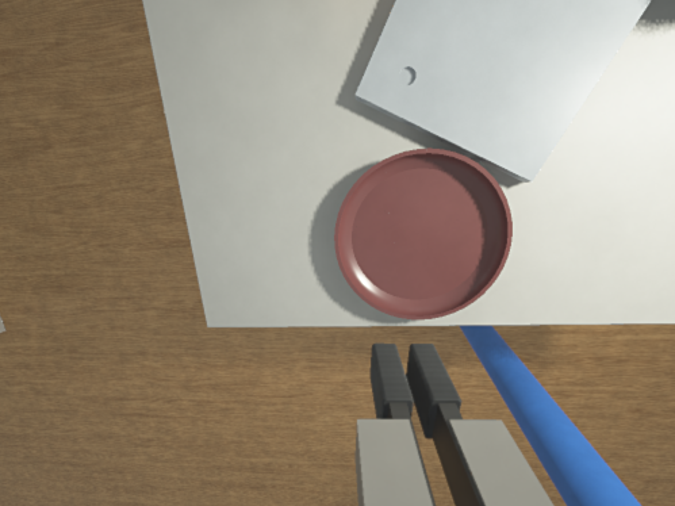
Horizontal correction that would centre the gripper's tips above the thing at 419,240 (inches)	1.6 inches
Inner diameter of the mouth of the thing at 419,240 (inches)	7.2 inches
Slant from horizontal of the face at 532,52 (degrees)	0 degrees
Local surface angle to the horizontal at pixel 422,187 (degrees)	0 degrees
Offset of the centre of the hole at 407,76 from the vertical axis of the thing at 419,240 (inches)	6.5 inches
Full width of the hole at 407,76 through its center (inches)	0.7 inches
